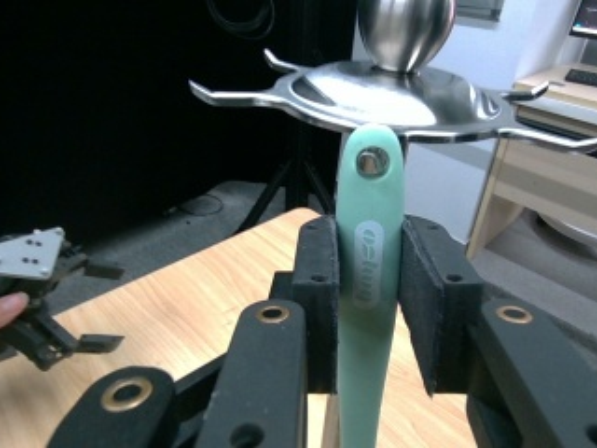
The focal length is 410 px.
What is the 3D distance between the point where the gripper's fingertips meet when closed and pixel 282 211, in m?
1.899

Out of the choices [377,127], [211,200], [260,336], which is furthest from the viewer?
[211,200]

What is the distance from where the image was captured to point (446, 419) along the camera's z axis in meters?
0.448

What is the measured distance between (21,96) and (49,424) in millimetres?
1099

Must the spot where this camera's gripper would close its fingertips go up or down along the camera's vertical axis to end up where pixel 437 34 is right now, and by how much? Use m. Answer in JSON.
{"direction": "up", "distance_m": 0.066}

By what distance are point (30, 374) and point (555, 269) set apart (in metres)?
1.756

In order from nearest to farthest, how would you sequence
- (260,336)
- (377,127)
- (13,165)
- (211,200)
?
(260,336), (377,127), (13,165), (211,200)

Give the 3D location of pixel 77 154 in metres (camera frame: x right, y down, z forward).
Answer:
(-0.728, -0.232, 1.405)

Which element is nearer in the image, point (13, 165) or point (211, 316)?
point (211, 316)

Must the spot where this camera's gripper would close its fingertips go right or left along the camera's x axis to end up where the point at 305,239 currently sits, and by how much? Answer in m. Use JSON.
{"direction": "left", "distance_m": 0.017}

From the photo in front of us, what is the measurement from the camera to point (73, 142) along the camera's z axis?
1.379 metres

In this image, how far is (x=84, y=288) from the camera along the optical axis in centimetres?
147.1

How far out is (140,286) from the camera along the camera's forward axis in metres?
0.631

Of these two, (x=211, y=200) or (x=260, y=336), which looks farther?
(x=211, y=200)

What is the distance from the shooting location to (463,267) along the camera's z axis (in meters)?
0.076

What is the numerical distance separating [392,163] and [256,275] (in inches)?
22.71

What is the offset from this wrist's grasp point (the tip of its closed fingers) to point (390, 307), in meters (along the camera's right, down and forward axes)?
(0.007, 0.016, -0.001)

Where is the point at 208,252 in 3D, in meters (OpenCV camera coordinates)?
(-0.151, 0.049, 0.702)

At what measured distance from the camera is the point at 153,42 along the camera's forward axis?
1402mm

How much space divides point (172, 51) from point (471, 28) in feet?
3.368

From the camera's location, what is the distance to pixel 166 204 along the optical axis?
174.4 centimetres

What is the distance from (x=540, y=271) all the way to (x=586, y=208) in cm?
41.0

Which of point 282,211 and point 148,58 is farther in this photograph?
point 282,211

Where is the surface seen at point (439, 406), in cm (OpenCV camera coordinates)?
(16.5, 21.3, 46.1)

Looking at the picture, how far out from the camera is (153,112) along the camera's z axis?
152.2 centimetres

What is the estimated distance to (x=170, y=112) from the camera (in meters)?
1.567

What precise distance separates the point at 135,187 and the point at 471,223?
1.315 metres
